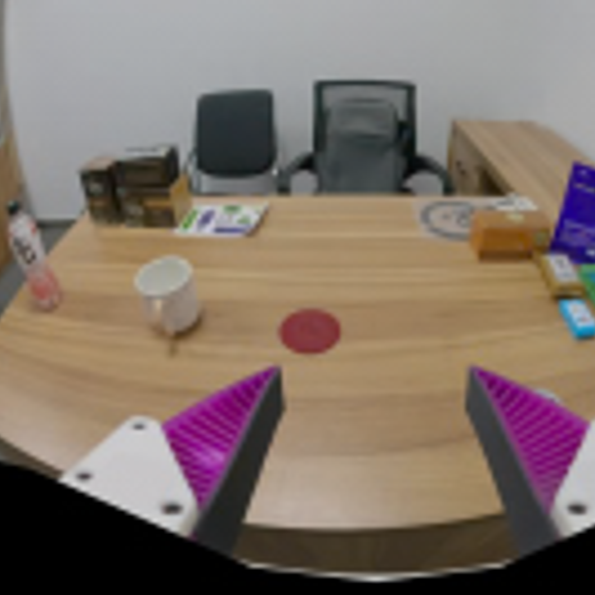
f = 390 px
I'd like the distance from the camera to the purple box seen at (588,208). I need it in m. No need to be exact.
Roughly 0.58 meters.
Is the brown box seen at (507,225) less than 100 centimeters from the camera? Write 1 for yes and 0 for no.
1
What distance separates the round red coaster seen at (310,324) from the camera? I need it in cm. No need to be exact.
Roughly 59 centimeters.
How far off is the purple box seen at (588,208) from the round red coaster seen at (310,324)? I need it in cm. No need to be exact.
Roughly 56 centimeters.
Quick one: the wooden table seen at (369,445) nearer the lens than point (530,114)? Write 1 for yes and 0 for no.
1
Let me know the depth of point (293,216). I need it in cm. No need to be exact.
Roughly 85 centimeters.
